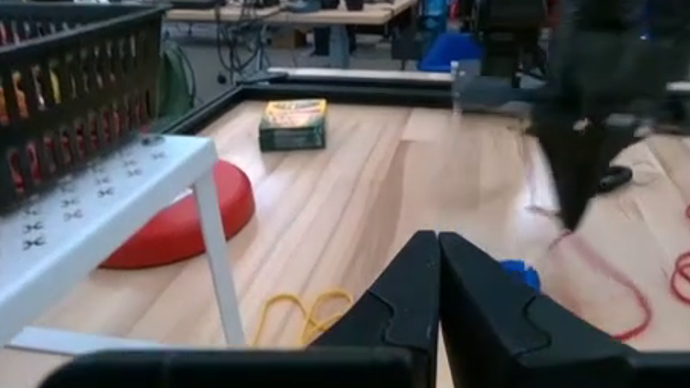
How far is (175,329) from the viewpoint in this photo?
0.321 m

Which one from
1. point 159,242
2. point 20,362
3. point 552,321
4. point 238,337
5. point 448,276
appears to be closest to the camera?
point 552,321

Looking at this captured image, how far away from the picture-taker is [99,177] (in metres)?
0.197

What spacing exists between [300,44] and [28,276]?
12.052 feet

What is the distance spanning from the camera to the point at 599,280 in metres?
0.329

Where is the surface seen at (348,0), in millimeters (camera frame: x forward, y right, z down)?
(1940, 15, -772)

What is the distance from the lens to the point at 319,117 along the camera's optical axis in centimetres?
56.8

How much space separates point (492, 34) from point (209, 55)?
10.727 feet

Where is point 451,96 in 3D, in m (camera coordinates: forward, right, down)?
(0.656, 0.146, -0.133)

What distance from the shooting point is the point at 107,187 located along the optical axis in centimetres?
18.8

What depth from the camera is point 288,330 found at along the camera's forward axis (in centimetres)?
31.1

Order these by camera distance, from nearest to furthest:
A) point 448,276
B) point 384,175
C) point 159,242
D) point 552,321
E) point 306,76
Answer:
point 552,321
point 448,276
point 159,242
point 384,175
point 306,76

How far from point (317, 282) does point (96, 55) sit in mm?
211

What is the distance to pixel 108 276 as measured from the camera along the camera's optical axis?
37.5cm

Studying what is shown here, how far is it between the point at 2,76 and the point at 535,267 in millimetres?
321

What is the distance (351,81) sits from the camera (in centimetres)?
73.3

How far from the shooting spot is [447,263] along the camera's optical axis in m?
0.088

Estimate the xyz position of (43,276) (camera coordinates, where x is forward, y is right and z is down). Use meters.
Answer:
(0.147, -0.084, 0.023)

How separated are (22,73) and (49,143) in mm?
28

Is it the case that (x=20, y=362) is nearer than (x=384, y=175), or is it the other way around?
(x=20, y=362)

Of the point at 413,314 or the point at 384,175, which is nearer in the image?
the point at 413,314

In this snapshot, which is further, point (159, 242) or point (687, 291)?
point (159, 242)

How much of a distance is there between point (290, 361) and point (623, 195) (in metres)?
0.469
